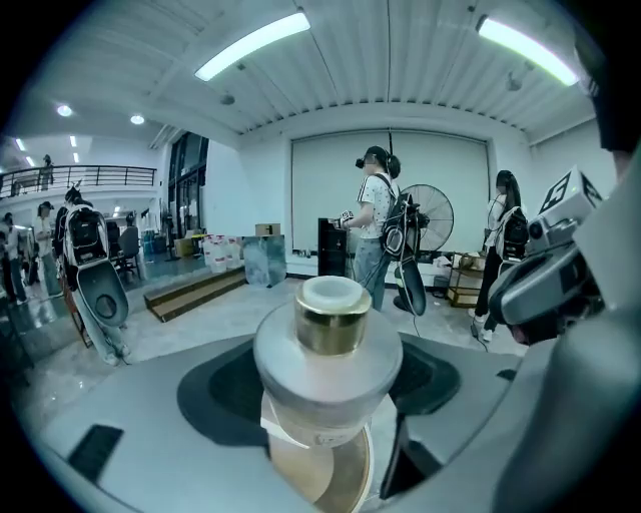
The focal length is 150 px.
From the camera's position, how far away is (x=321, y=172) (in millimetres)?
2459

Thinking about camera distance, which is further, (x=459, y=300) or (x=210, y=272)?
(x=210, y=272)

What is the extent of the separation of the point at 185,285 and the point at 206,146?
4357 mm

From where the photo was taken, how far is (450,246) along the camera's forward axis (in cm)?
207.3

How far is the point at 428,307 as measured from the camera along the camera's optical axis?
66.70 inches

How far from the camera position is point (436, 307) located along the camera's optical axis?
5.485 ft

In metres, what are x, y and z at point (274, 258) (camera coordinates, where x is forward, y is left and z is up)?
(2.411, 0.813, 0.004)

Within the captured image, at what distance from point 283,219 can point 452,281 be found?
2927 millimetres

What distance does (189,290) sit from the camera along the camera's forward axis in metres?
1.755

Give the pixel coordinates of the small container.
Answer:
(327, 376)

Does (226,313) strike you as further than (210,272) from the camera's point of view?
No

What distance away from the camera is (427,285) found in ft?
6.977

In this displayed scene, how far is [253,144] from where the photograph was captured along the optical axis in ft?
8.309

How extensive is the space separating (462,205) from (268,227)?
10.996ft

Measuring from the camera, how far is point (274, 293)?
218.2 cm

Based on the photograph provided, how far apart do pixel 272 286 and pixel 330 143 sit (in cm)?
266.8

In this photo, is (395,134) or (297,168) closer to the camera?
(395,134)

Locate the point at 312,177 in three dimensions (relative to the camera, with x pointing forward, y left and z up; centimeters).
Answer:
(252.4, 20.7, 144.7)
